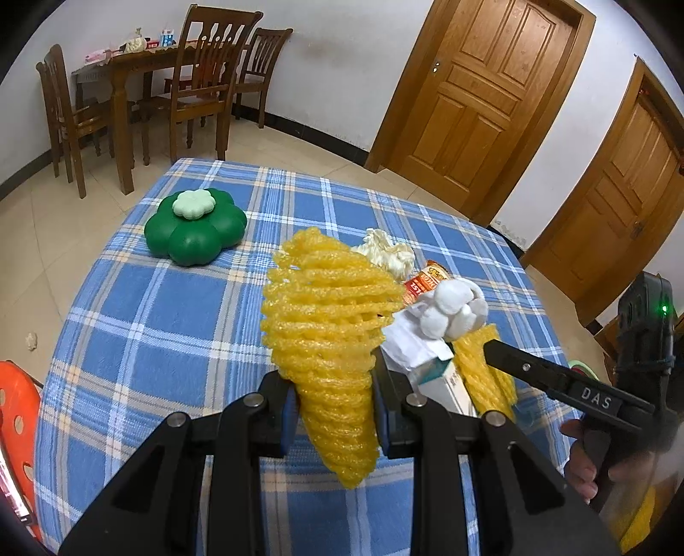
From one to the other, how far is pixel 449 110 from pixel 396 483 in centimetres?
201.0

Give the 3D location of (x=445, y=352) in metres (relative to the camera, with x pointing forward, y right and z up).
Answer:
(0.135, 0.060, -0.038)

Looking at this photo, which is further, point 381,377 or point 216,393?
point 216,393

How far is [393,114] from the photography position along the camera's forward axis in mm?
1472

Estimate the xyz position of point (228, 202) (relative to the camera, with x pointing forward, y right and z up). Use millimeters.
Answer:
(224, -103, 76)

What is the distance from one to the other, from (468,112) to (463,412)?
6.421 feet

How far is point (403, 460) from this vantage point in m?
0.14

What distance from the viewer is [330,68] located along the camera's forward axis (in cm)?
142.1

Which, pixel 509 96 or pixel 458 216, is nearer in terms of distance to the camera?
pixel 509 96

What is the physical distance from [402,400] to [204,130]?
227.3 cm

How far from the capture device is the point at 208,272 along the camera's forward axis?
19.7 centimetres

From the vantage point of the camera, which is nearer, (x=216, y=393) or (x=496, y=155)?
(x=216, y=393)

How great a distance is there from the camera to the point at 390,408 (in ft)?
0.25

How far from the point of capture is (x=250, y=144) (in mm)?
1611

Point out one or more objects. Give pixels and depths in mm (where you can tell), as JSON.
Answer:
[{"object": "orange stool", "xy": [17, 402]}, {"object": "yellow foam net", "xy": [329, 308]}, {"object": "dining table", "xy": [121, 88]}, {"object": "crumpled tissue", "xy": [389, 250]}, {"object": "white foam net", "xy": [453, 310]}, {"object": "small white box", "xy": [440, 381], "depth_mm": 133}]

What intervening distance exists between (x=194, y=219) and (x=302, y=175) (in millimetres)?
189

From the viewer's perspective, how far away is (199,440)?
60mm

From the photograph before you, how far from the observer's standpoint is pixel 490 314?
10.47 inches
